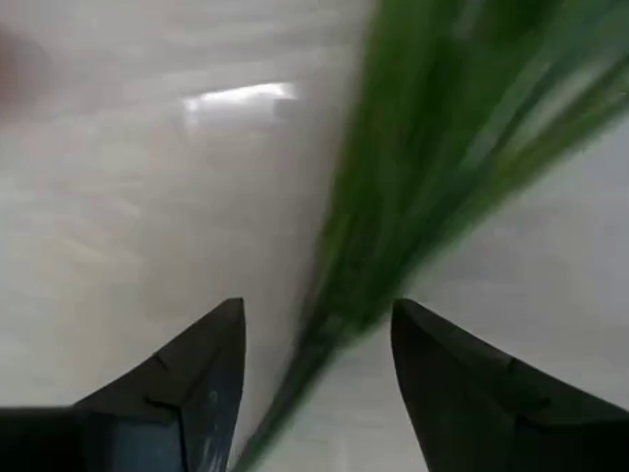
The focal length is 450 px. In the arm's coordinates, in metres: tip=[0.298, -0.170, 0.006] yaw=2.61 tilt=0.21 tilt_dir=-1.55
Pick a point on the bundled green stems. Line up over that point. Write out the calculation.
Bundled green stems: pixel (385, 256)
Where the gripper would land: (323, 305)
Gap right in the picture ≈ 0.015 m
Gap up in the picture ≈ 0.014 m
Picture right, in the arm's axes = (cos(yaw), sin(yaw)) = (cos(2.61), sin(2.61)) = (-0.862, 0.507)
Picture up, in the arm's axes = (-sin(yaw), cos(yaw)) = (-0.507, -0.862)
Move = gap right * picture right + gap up * picture up = 0.015 * (-0.862, 0.507) + 0.014 * (-0.507, -0.862) = (-0.020, -0.004) m
Goal = tip + move = (0.298, -0.170) + (-0.020, -0.004) = (0.278, -0.174) m
Distance to move = sqrt((-0.020)^2 + (-0.004)^2) = 0.02040 m
Already lined up (within 0.02 m)? 0.02040 >= 0.02, so no
